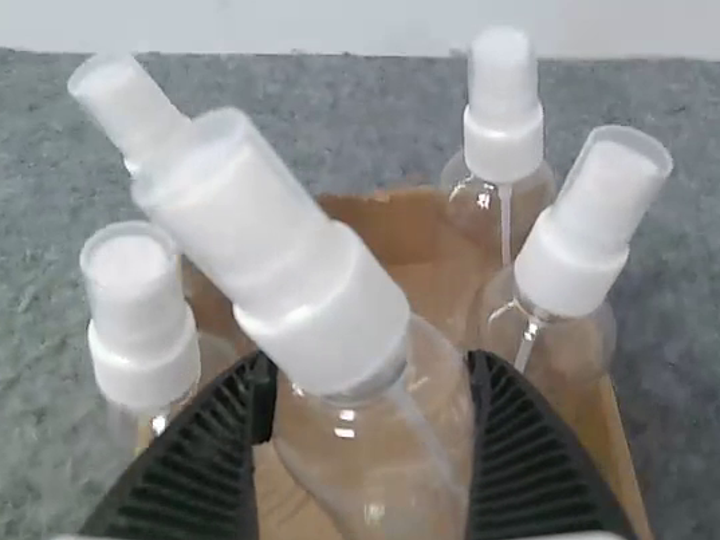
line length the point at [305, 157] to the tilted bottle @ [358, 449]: 29.3 centimeters
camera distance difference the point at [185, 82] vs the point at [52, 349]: 11.3 centimeters
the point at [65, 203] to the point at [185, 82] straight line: 12.1 centimeters
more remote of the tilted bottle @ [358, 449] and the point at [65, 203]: the point at [65, 203]
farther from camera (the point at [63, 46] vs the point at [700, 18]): the point at [63, 46]
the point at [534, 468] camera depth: 9.5 centimeters
